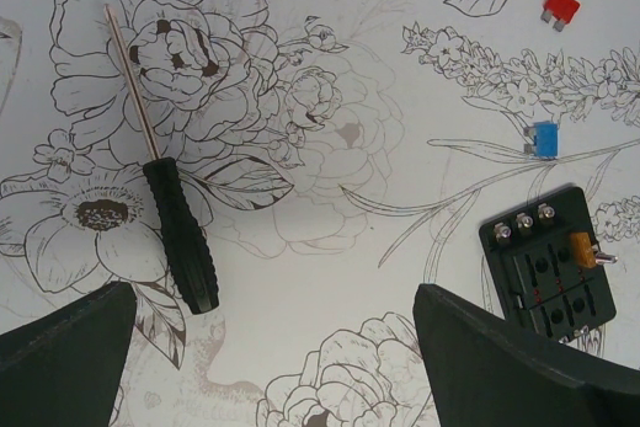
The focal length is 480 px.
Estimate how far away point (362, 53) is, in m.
0.249
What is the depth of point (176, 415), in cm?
23.7
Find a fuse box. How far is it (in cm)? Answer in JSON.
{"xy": [548, 263], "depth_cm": 25.7}
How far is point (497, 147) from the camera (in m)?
0.270
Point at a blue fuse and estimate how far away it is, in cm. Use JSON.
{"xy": [544, 139], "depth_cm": 27.3}
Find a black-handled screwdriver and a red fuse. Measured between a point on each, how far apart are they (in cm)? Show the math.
Black-handled screwdriver: at (179, 233), depth ~ 22.0 cm
Red fuse: at (560, 3), depth ~ 27.1 cm
Difference across the image ~ 24.4 cm
Depth difference = 27.1 - 22.0 = 5.1 cm
Total distance = sqrt(difference across the image**2 + depth difference**2) = sqrt(24.4**2 + 5.1**2) = 24.9 cm
